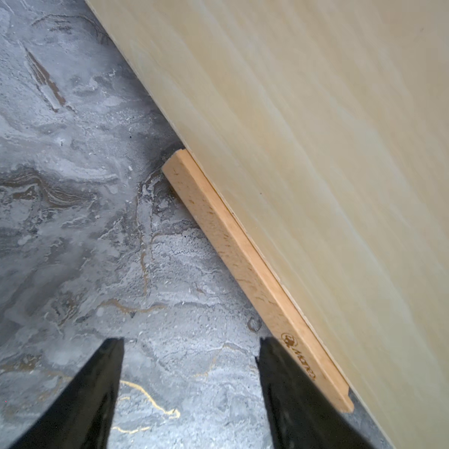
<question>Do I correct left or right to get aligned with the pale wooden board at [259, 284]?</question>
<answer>The answer is right.</answer>
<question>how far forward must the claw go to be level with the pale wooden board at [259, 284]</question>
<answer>About 6.8 cm, forward only.</answer>
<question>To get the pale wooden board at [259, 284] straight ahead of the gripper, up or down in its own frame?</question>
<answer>Shift down.</answer>
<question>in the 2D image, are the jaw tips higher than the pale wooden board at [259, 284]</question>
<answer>No.</answer>
